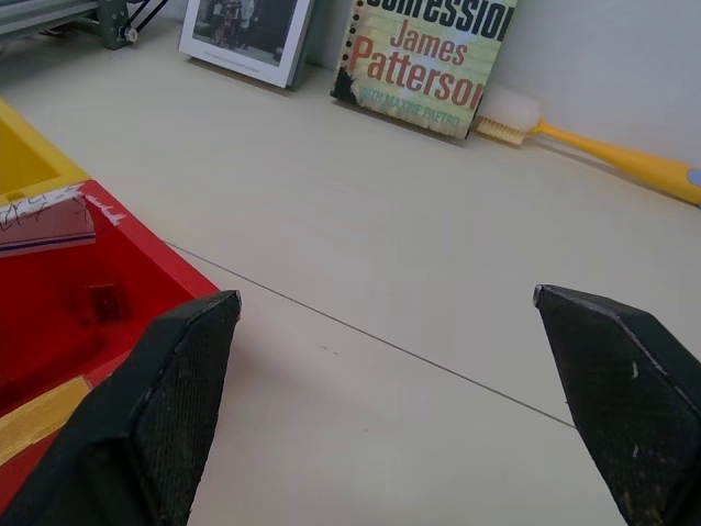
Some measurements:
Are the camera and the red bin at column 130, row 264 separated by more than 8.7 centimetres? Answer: Yep
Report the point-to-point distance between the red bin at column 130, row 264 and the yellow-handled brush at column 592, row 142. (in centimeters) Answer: 52.5
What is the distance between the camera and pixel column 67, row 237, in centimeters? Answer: 21.2
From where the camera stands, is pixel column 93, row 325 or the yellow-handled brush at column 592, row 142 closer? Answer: pixel column 93, row 325
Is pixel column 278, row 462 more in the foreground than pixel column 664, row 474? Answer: Nope
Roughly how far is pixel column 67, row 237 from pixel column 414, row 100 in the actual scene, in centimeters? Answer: 39.3
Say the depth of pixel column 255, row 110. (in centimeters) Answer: 48.6
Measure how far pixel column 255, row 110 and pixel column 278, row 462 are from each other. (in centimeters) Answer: 39.3
